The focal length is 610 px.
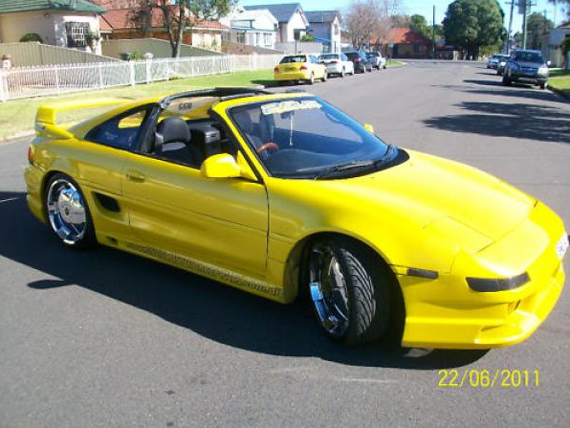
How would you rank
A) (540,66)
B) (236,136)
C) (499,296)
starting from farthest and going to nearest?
(540,66) → (236,136) → (499,296)

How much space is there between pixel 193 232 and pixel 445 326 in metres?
1.86

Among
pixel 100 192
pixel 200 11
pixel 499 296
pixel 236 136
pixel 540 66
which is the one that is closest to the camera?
pixel 499 296

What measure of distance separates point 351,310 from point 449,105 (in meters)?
16.5

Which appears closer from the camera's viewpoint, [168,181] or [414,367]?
[414,367]

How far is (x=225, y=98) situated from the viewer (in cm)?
458

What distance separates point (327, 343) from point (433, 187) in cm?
119

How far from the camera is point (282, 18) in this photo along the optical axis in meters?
76.8

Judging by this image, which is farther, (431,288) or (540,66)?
(540,66)

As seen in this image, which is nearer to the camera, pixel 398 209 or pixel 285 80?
pixel 398 209

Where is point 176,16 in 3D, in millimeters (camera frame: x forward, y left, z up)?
(39655, 7092, 12872)

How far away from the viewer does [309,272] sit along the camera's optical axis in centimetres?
376

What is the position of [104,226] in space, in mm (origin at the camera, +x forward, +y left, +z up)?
(4935, 1467, -101)

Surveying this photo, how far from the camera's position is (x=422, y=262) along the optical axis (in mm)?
3163

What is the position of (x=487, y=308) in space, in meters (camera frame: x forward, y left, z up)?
(3.11, -1.04, -0.48)

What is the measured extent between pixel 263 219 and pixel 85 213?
203 centimetres

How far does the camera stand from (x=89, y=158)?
16.4 feet

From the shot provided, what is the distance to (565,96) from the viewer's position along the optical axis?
23771 millimetres

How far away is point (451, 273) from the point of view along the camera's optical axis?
122 inches

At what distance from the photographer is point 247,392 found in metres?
3.21

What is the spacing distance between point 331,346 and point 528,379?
1.11 m

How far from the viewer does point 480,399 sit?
3.11 metres

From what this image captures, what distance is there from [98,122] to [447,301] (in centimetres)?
346
